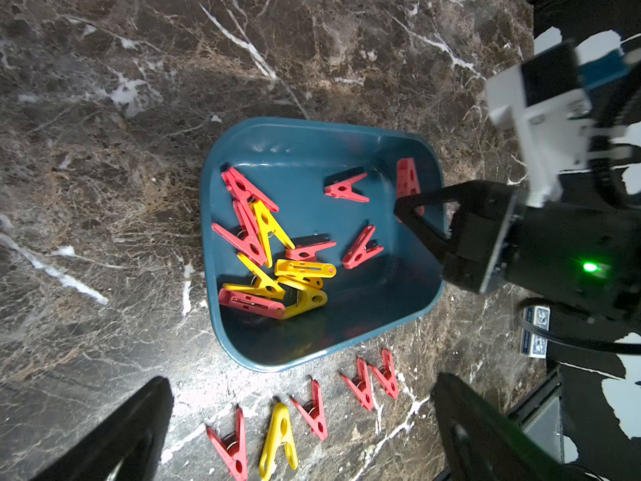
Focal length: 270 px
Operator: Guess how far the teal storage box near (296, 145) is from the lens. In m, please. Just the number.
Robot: 0.230
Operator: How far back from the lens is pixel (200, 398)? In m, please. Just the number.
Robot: 0.221
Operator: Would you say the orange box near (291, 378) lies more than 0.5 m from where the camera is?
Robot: not found
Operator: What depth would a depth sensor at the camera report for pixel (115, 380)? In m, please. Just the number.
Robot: 0.186
